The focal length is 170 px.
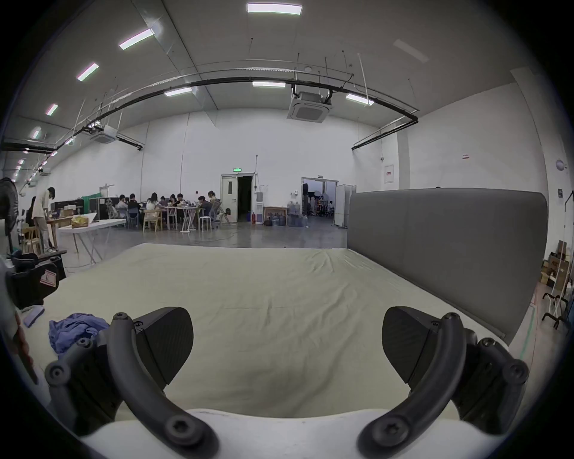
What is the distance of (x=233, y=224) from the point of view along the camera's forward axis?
22.029 feet

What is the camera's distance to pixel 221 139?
6.534m

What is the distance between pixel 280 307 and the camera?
0.589m

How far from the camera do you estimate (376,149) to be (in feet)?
24.472

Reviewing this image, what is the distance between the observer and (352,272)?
916 millimetres

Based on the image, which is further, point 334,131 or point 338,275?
point 334,131

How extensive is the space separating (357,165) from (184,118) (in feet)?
28.837

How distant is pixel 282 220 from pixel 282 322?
6.374 meters

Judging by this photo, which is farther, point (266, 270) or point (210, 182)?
point (210, 182)

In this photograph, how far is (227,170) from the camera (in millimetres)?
6810

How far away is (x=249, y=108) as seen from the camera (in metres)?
6.439

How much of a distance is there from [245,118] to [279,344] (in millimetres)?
8330

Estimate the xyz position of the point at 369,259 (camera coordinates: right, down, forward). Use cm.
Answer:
(61.0, 21.7, 115.2)

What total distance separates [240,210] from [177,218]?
3026 millimetres

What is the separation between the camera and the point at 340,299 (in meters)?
0.636

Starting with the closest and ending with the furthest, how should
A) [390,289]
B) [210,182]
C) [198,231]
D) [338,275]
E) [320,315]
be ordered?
[320,315] → [390,289] → [338,275] → [198,231] → [210,182]

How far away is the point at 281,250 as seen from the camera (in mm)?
1364

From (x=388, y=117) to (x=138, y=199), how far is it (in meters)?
12.754

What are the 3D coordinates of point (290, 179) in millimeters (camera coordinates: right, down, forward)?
(176, -2206, 7229)

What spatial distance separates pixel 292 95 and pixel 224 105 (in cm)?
471.3

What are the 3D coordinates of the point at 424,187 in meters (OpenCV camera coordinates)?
(5.942, -1.830, 5.630)

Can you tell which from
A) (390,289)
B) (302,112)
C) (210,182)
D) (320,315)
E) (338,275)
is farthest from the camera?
(210,182)

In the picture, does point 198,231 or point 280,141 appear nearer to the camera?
point 198,231
